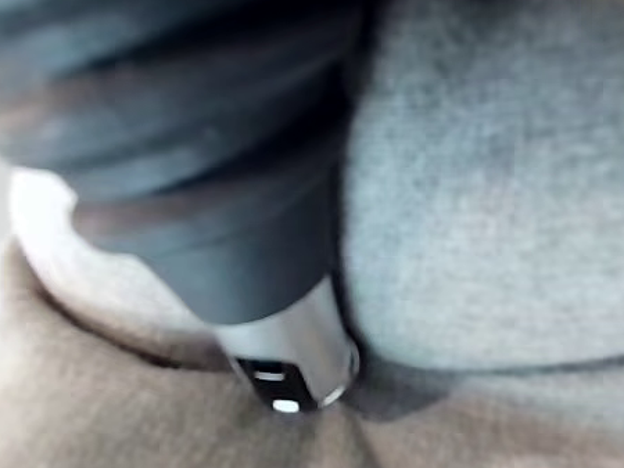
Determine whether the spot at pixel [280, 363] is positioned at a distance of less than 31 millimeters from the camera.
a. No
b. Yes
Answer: a.
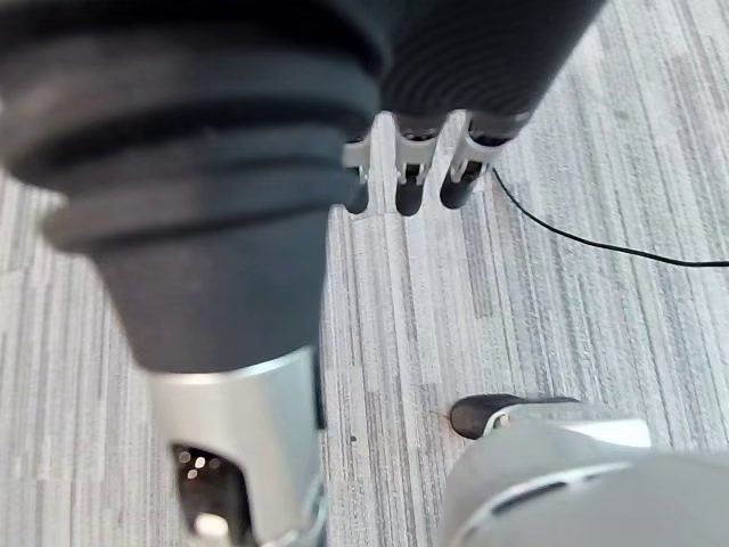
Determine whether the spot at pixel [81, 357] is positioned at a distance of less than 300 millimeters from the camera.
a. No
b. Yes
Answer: a.
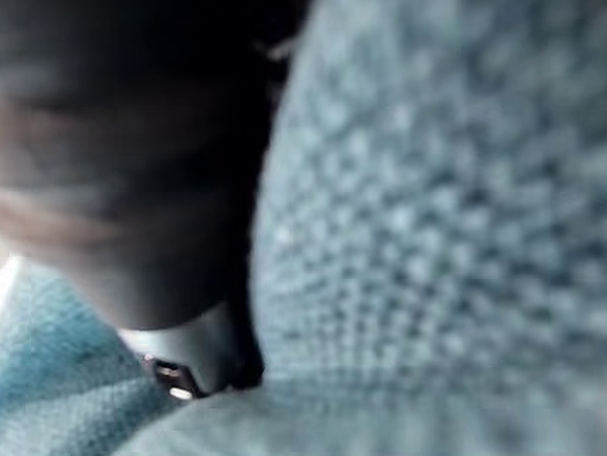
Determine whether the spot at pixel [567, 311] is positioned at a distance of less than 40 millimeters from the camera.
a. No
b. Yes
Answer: a.
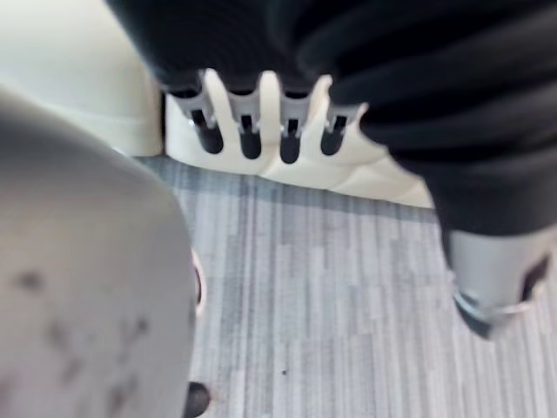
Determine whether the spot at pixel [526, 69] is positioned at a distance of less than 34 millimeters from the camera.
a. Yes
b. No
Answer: b.
